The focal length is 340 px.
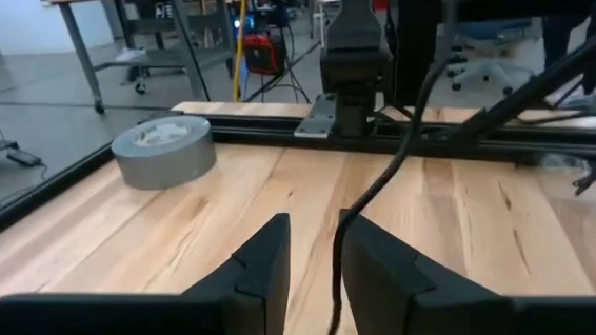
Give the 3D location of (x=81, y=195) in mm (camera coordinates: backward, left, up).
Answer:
(-441, 288, -37)

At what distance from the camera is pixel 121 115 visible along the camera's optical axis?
282.8 centimetres

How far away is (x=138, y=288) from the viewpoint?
0.978 feet

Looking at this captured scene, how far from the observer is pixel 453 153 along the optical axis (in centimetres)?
44.6

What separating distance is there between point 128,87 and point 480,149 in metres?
3.734

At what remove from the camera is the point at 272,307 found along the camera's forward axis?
0.066 metres

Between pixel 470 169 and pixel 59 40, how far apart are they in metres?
5.936

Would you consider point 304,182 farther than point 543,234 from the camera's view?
Yes

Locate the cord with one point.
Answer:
(337,259)

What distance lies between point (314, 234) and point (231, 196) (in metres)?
0.124

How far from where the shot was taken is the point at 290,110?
0.630 metres

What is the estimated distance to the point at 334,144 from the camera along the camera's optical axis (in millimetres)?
488

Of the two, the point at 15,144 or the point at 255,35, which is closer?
the point at 15,144

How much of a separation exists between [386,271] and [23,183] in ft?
8.278

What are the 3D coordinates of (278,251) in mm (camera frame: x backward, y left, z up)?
(-75, 4, -18)

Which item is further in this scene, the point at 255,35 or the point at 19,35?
the point at 19,35

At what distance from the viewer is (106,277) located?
0.312 meters

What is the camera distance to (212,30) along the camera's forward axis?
296.8cm
